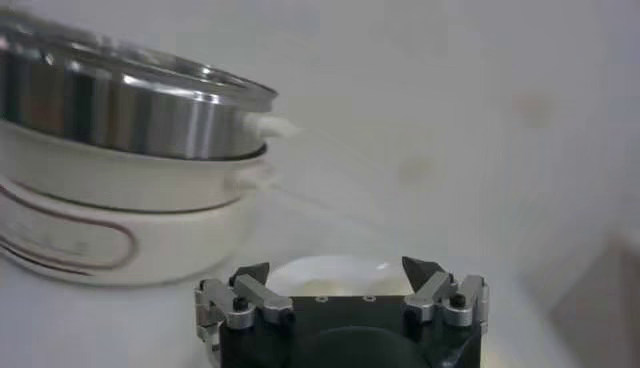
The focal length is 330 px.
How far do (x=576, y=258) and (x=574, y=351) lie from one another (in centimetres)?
19.8

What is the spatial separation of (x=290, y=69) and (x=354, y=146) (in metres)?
0.212

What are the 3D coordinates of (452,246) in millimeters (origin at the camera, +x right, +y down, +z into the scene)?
(267, 116, 674)

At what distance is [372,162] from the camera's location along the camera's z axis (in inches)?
26.76

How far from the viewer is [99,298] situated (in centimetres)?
29.6

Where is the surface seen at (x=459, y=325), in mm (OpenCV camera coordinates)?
(61, 60, 146)

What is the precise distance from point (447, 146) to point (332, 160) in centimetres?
23.1

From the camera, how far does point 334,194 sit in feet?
2.321

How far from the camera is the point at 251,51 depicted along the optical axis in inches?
27.75

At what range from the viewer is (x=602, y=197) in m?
0.598

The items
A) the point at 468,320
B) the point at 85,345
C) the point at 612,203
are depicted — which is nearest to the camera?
the point at 468,320

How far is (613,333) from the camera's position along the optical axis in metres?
0.630

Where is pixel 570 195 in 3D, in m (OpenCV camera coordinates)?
(0.463, 0.010, 0.609)

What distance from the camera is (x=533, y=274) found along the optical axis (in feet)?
2.131

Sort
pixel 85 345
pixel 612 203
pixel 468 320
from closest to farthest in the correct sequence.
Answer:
pixel 468 320
pixel 85 345
pixel 612 203

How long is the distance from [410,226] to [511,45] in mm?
383

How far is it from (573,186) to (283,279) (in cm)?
55.9

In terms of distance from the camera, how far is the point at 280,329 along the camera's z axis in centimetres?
14.4

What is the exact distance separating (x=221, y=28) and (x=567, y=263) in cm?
85.4

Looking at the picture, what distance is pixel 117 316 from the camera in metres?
0.291

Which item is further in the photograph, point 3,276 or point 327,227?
point 327,227

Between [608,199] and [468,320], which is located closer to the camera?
[468,320]
